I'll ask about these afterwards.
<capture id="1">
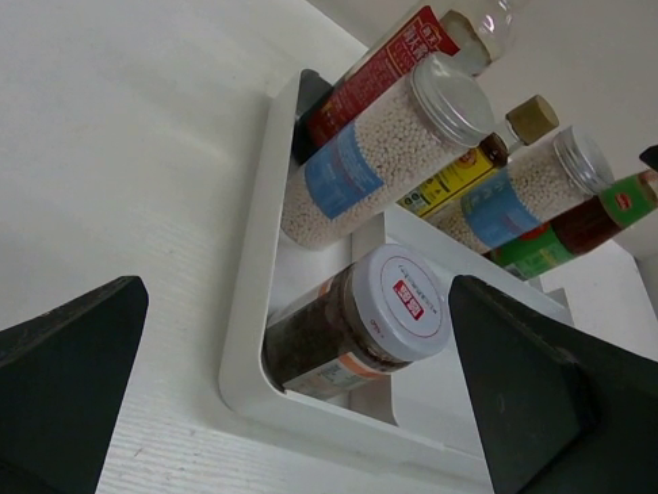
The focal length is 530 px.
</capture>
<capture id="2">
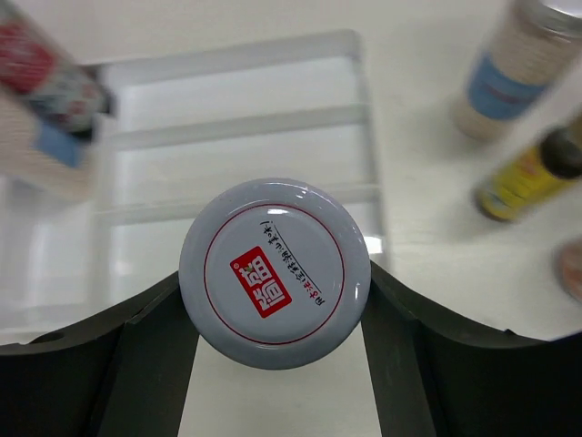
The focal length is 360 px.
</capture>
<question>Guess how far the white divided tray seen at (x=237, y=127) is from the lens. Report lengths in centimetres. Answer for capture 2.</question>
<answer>around 36.7 centimeters</answer>
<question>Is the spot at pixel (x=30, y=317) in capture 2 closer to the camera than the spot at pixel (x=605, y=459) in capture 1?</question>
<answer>no</answer>
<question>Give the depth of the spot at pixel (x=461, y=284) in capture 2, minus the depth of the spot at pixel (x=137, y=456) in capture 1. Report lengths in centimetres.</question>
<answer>6.3 centimeters</answer>
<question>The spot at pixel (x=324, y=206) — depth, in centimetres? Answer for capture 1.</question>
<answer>around 34.5 centimeters</answer>
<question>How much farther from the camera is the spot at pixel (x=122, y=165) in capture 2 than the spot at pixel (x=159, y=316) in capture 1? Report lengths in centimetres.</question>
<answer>9.5 centimeters</answer>
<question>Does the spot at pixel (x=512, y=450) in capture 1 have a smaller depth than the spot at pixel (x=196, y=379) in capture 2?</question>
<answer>yes</answer>
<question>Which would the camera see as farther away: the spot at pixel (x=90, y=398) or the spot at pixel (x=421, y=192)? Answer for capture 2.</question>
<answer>the spot at pixel (x=421, y=192)</answer>
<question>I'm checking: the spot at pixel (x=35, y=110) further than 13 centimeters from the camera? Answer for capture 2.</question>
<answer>yes</answer>
